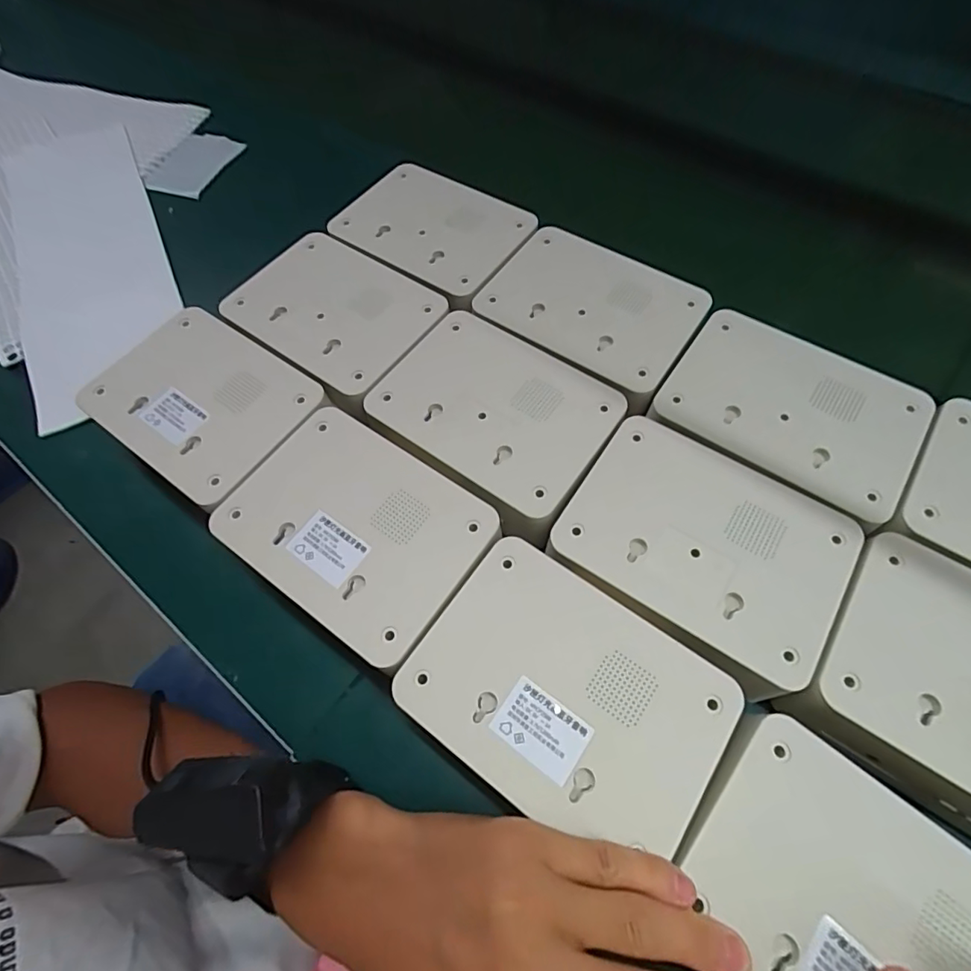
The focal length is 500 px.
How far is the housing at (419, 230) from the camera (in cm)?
39.0
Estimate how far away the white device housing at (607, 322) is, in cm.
33.9
